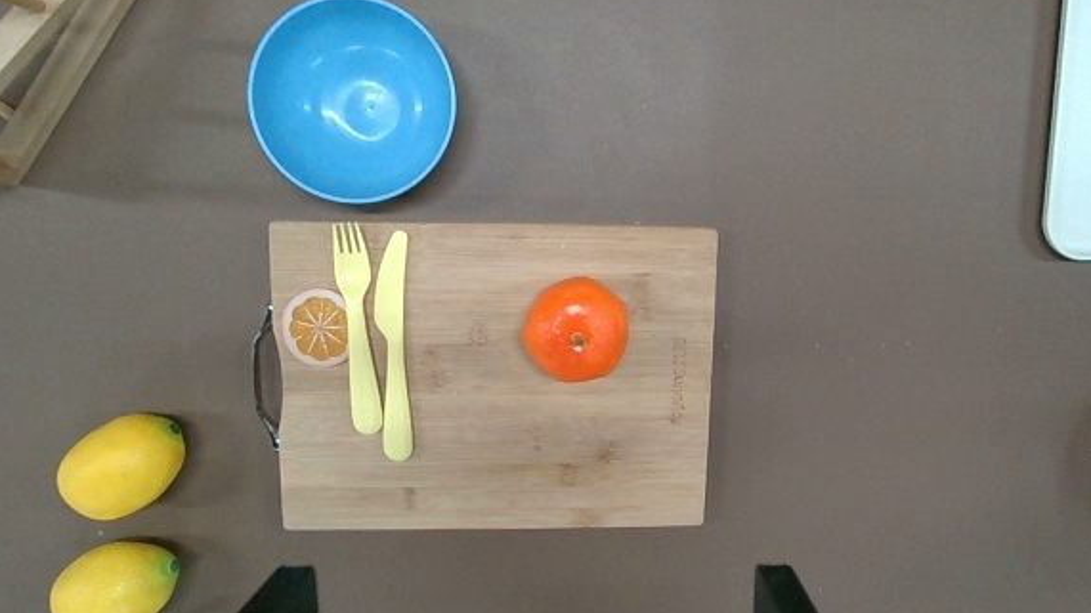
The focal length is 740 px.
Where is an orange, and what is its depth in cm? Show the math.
Position in the image: (576, 329)
Edge pixels: (540, 294), (614, 368)
Apparent size = √((614 - 540)² + (368 - 294)²) = 105 px
True size ≈ 7.3 cm
Distance = focal length · true size / apparent size = 740 · 7.3 / 105 = 51.4 cm
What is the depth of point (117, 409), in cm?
55.5
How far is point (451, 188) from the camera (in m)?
0.55
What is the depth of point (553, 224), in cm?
54.8
